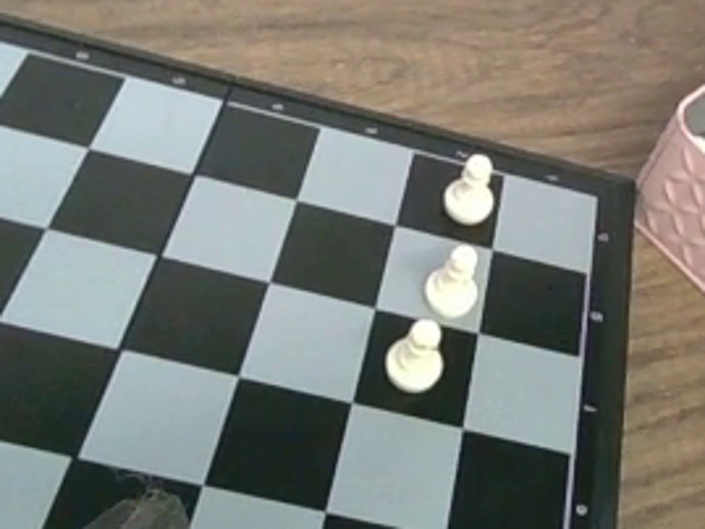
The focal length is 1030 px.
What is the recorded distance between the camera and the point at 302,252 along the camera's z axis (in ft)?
1.033

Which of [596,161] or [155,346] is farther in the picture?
[596,161]

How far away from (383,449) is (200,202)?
95mm

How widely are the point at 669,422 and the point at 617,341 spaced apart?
3.2 cm

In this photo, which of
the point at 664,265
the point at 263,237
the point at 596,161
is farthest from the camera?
the point at 596,161

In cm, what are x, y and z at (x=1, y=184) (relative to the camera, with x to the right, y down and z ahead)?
(-10.0, -2.4, 31.6)

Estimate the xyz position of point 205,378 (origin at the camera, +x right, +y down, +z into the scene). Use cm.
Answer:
(-3.8, 3.0, 28.9)

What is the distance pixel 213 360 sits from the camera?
0.292 metres

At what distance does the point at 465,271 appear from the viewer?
0.295m

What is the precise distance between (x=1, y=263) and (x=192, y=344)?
5.8 cm

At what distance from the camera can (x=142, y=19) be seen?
382mm

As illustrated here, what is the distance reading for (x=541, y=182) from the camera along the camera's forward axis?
0.342 metres

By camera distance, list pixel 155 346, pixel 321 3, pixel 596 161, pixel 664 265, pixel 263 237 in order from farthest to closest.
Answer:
pixel 321 3, pixel 596 161, pixel 664 265, pixel 263 237, pixel 155 346

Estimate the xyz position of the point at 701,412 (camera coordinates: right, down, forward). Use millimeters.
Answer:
(111, 48, 320)

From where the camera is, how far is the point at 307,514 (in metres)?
0.272

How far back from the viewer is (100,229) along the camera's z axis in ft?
1.023

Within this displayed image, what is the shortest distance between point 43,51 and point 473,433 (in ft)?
0.609

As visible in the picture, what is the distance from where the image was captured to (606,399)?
0.984ft

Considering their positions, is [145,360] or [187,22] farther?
[187,22]

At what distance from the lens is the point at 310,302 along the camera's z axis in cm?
30.6

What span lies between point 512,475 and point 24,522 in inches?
4.80

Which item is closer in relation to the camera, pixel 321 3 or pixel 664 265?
pixel 664 265

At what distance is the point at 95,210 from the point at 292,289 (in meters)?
0.062
